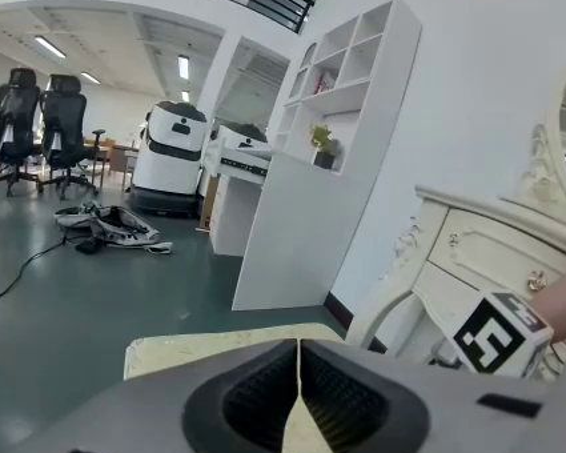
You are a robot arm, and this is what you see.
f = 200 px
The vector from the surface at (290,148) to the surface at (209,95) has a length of 1.7 m.
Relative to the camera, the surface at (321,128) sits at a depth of 1.1 m.
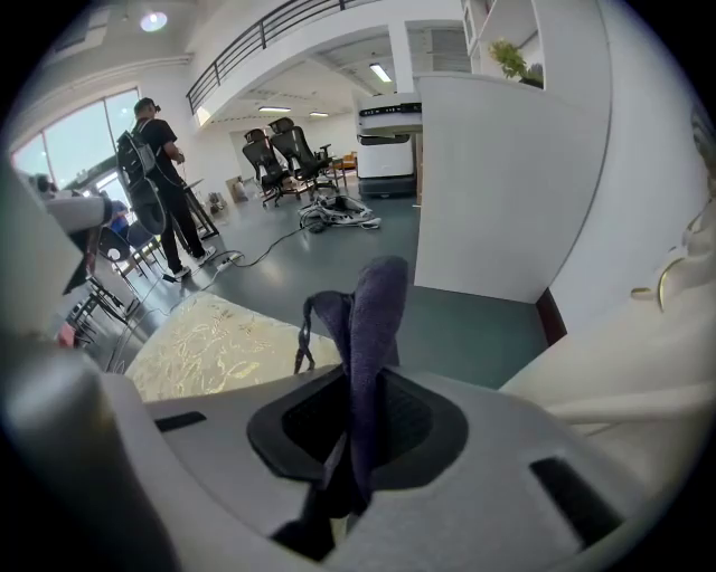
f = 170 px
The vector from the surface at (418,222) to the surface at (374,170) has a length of 0.9 m.
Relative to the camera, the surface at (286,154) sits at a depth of 1.8 m.
